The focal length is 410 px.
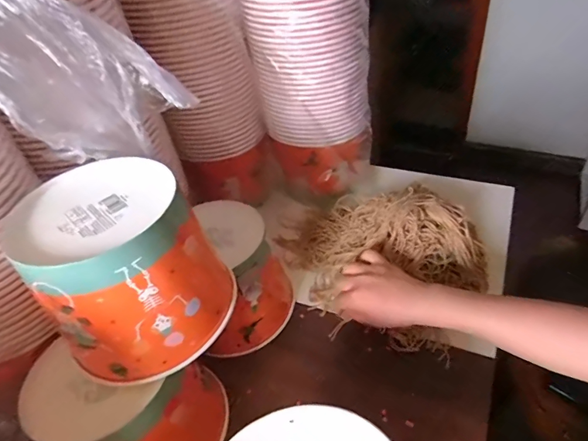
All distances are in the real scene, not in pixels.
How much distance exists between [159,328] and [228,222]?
0.195m

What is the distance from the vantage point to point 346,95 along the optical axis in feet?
1.886

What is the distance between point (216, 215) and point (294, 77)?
211 millimetres

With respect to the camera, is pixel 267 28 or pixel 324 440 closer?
pixel 324 440

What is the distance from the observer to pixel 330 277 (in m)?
0.582

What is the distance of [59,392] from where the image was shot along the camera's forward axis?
0.375m

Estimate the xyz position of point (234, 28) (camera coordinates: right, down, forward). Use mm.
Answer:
(-72, -239, 519)

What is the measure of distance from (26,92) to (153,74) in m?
0.091

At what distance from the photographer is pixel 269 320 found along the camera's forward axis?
0.525 metres

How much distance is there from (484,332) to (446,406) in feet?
0.308

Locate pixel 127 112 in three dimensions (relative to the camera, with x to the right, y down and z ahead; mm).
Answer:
(-139, -91, 358)

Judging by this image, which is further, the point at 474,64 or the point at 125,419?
the point at 474,64

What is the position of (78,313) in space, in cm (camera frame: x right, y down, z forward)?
(-15.8, 6.9, 31.7)

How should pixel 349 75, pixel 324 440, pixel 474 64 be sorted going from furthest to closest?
1. pixel 474 64
2. pixel 349 75
3. pixel 324 440

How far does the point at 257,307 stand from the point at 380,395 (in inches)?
6.93

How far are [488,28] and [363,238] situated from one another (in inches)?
59.88

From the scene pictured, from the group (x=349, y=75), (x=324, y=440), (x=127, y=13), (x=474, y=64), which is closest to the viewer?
(x=324, y=440)

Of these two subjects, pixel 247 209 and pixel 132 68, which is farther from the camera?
pixel 247 209

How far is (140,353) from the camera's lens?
0.348 metres

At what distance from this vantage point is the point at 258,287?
0.492m

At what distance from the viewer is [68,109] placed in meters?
0.345

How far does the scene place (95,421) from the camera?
347 mm

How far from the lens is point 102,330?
12.88 inches
